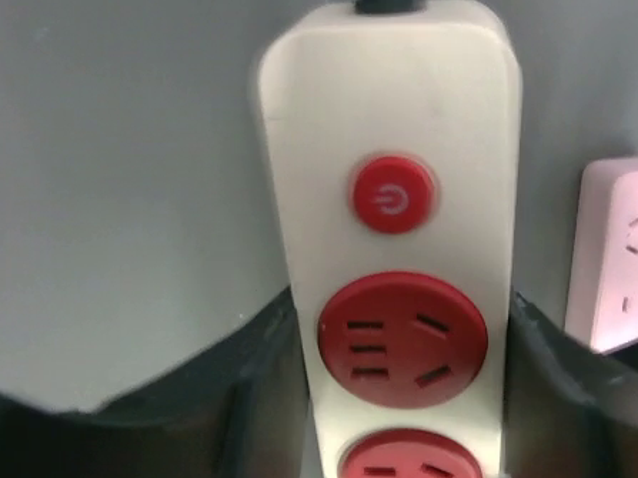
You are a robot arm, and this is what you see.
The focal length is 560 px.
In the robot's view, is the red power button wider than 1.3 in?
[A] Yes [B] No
[B] No
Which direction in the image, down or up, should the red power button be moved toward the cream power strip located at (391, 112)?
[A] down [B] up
[B] up
